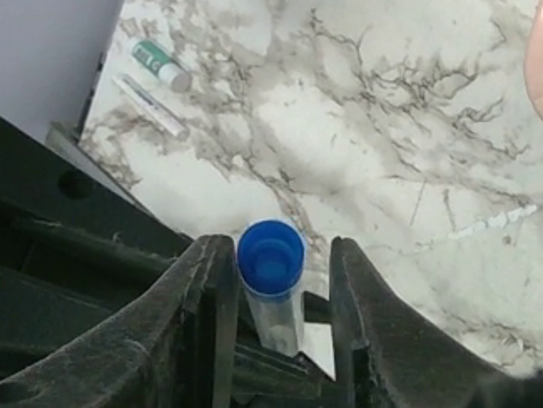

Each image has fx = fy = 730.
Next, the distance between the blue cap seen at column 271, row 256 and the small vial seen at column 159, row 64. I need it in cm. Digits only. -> 51.6
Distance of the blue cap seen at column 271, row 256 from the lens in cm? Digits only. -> 14.4
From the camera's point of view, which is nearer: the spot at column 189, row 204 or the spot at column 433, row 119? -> spot at column 433, row 119
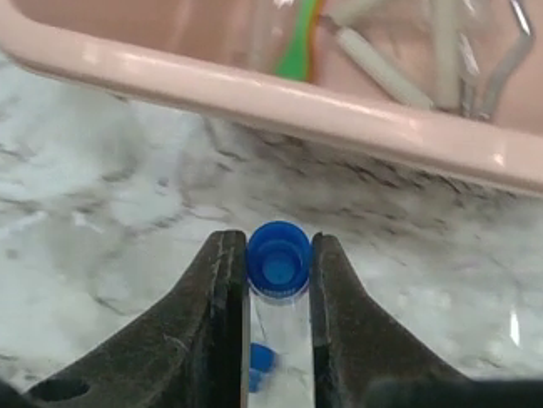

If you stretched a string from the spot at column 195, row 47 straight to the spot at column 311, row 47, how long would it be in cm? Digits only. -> 5.2
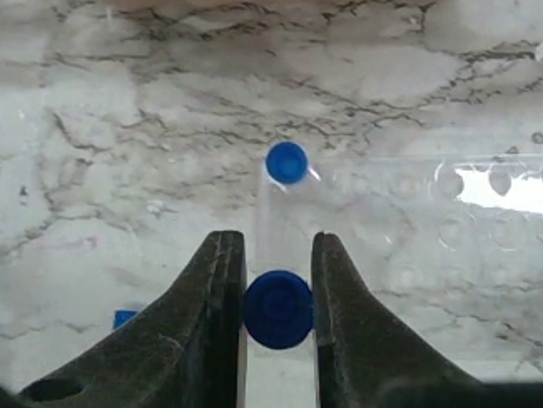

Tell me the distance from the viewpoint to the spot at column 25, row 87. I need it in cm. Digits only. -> 33.1
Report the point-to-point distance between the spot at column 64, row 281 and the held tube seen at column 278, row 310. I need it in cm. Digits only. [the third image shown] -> 20.5
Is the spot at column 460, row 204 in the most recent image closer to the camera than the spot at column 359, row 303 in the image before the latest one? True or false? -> false
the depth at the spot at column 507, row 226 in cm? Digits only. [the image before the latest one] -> 30.3
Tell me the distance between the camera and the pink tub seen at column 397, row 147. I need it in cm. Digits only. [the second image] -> 17.4
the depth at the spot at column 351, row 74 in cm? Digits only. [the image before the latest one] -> 33.0
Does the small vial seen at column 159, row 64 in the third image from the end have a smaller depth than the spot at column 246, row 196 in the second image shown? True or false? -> false
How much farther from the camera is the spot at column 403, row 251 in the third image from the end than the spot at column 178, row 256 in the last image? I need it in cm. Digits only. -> 14.6
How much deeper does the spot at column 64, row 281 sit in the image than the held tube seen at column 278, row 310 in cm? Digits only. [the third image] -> 18.3
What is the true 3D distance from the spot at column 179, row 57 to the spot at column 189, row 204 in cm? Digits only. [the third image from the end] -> 13.0
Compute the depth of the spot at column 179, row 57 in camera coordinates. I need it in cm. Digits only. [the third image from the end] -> 63.3
